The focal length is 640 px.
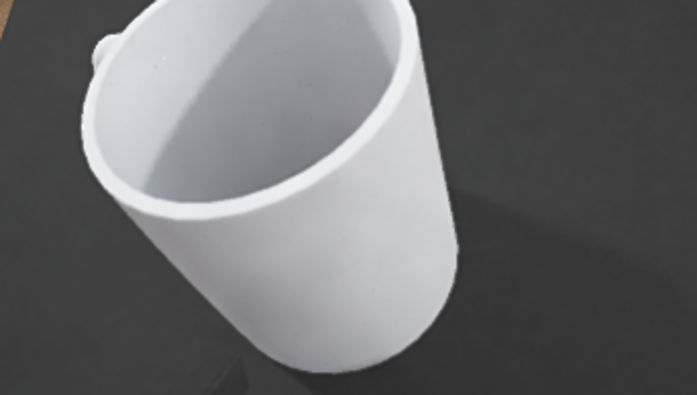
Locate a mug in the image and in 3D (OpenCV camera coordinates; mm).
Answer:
[259,119], at (-27, -23, 192)

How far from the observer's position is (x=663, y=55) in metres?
0.212

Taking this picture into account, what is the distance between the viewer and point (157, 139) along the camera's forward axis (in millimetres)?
162

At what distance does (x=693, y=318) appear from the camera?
0.160 meters

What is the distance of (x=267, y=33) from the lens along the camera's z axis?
0.168m

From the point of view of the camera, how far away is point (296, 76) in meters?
0.182
